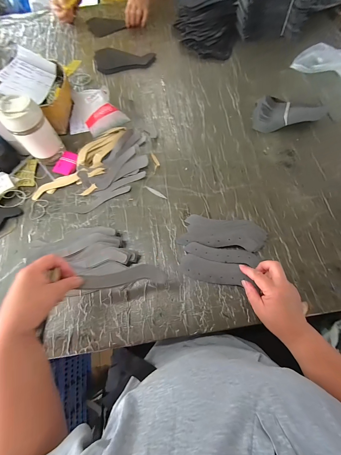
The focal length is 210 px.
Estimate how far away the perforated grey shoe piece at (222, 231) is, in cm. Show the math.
Endpoints: (186, 230), (267, 238)
Real span ≈ 18.1 cm
Span in the image = sqrt((267 - 186)^2 + (238 - 230)^2) = 81 px
Depth = focal length * real span / span in the image = 210 * 18.1 / 81 = 46.9 cm
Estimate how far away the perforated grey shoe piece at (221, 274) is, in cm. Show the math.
Endpoints: (180, 266), (254, 283)
Real span ≈ 15.8 cm
Span in the image = sqrt((254 - 180)^2 + (283 - 266)^2) = 76 px
Depth = focal length * real span / span in the image = 210 * 15.8 / 76 = 43.7 cm
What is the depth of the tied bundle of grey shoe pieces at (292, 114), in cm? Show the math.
Endpoints: (256, 102), (326, 115)
Real span ≈ 19.4 cm
Span in the image = sqrt((326 - 256)^2 + (115 - 102)^2) = 71 px
Depth = focal length * real span / span in the image = 210 * 19.4 / 71 = 57.4 cm
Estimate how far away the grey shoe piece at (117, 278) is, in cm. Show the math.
Endpoints: (82, 280), (165, 272)
Real span ≈ 14.7 cm
Span in the image = sqrt((165 - 82)^2 + (280 - 272)^2) = 83 px
Depth = focal length * real span / span in the image = 210 * 14.7 / 83 = 37.2 cm
